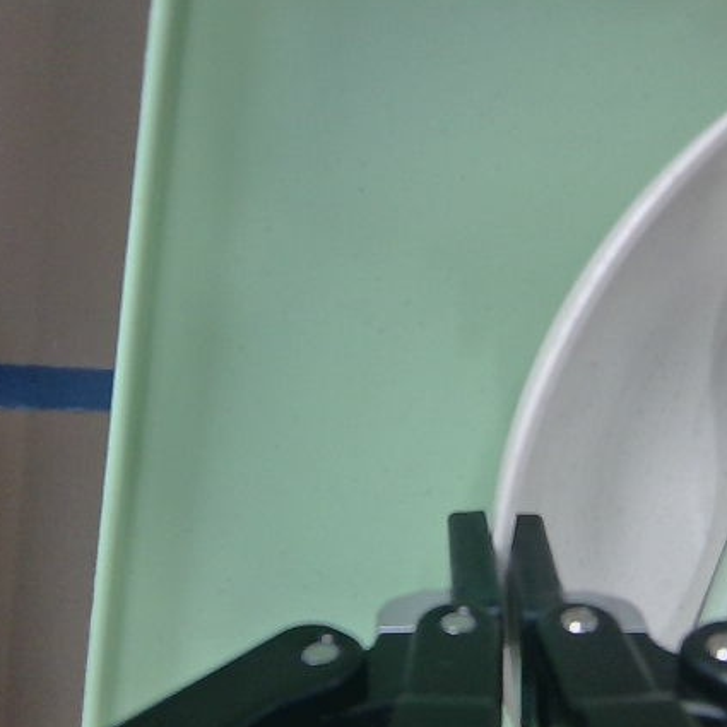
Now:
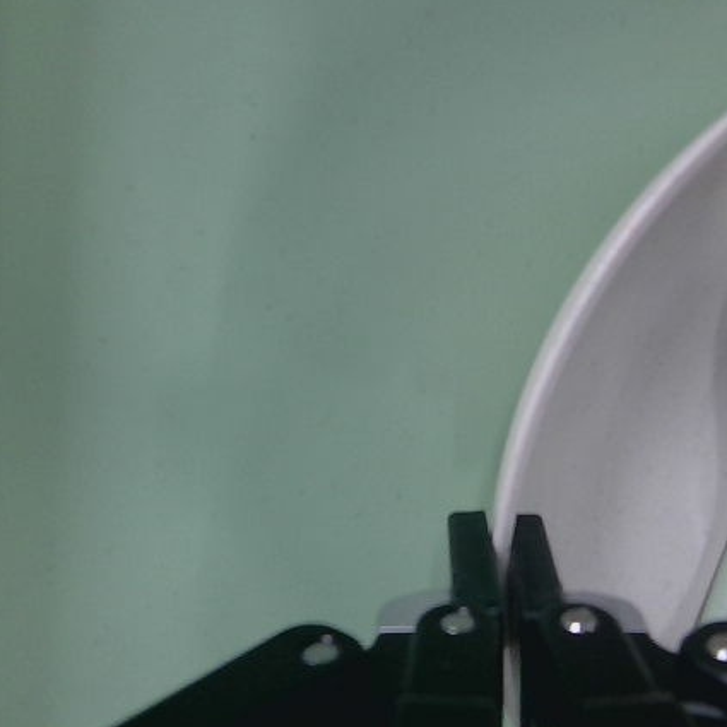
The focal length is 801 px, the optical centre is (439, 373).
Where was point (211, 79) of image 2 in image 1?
[331, 144]
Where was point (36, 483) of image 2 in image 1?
[184, 462]
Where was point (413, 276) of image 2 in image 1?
[480, 298]
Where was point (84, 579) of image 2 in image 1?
[216, 541]
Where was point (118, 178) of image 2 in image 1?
[259, 221]
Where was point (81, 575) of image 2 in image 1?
[213, 538]
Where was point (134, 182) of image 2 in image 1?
[270, 224]
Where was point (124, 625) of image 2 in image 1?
[244, 580]
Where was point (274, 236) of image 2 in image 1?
[374, 267]
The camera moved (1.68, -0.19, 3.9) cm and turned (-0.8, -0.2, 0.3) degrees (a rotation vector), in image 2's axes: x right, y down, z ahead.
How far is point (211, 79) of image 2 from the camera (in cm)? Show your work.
Same point in image 1: (331, 144)
Lens distortion: small
Without the rotation = (331, 144) rotated by (0.8, 0.2, -0.3) degrees = (332, 133)
Shift in x = 332 - 211 = 121 px
Pixels from centre = 332 - 439 = -107 px
Depth = (focal length × move right - pixels from centre × move ahead) / shift = (801 × 1.68 - (-107) × 3.9) / 121 = (1345.68 - (-417.3)) / 121 = 1762.98 / 121 = 14.6 cm
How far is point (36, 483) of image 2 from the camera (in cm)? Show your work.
Same point in image 1: (184, 462)
Lens distortion: small
Without the rotation = (184, 462) rotated by (0.8, 0.2, -0.3) degrees = (188, 452)
Shift in x = 188 - 36 = 152 px
Pixels from centre = 188 - 439 = -251 px
Depth = (focal length × move right - pixels from centre × move ahead) / shift = (801 × 1.68 - (-251) × 3.9) / 152 = (1345.68 - (-978.9)) / 152 = 2324.58 / 152 = 15.3 cm
